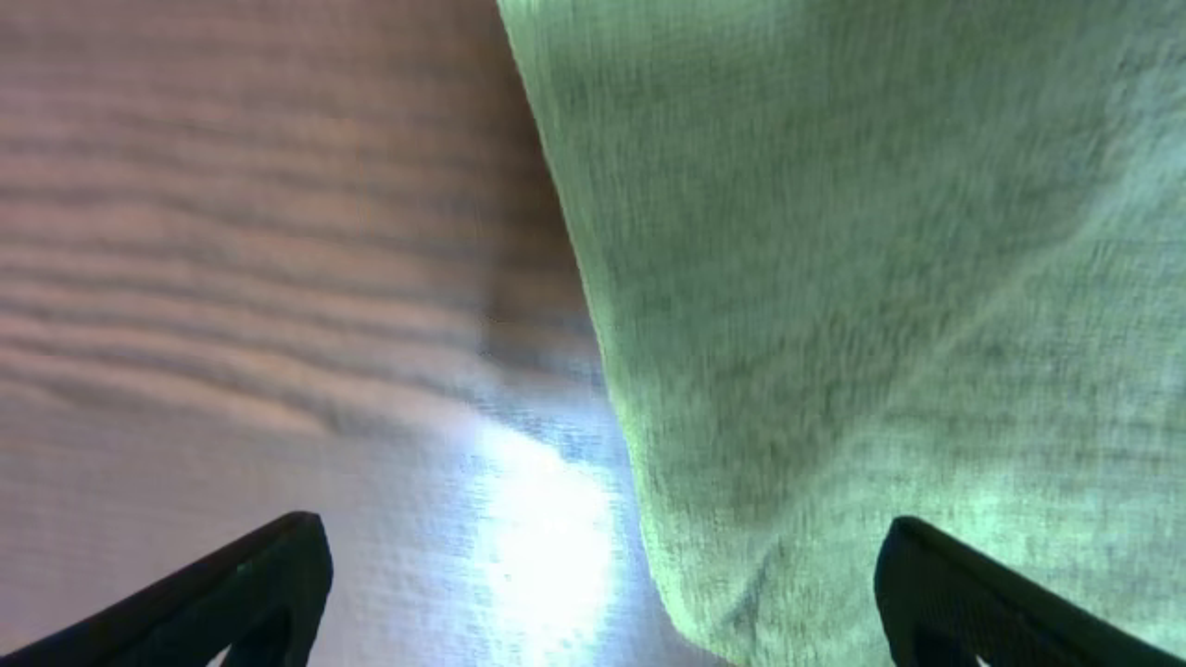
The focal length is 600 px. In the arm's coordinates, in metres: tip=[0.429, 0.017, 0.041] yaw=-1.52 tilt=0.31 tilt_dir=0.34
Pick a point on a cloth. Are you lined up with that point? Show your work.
Cloth: pixel (871, 178)
Where the gripper would land: (612, 444)
Error right in the image ≈ 0.055 m
Error up in the image ≈ 0.061 m
Image right, in the arm's axes = (cos(yaw), sin(yaw)) = (cos(-1.52), sin(-1.52)) = (0.051, -0.999)
Image up, in the arm's axes = (-sin(yaw), cos(yaw)) = (0.999, 0.051)
Move = error right · image right + error up · image up = 0.055 · (0.051, -0.999) + 0.061 · (0.999, 0.051) = (0.064, -0.052) m
New position = tip + move = (0.429, 0.017) + (0.064, -0.052) = (0.493, -0.035) m
Length of the move = √(0.064² + (-0.052)²) = 0.082 m
Lined up (within 0.02 m)? 0.082 ≥ 0.02, so no
